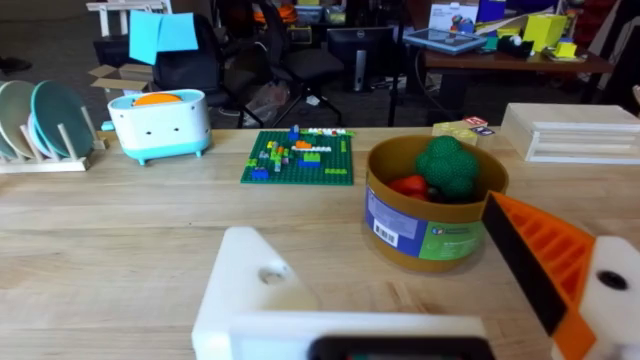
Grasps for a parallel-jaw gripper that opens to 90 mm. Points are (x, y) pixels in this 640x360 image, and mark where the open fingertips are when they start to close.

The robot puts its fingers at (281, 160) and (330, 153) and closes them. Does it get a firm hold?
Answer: No

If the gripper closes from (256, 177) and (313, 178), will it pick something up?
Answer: No

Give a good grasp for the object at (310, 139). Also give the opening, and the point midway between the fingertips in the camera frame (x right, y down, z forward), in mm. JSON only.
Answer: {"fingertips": [[266, 168], [324, 163]], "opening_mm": 88, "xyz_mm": [-32, -27, 547]}

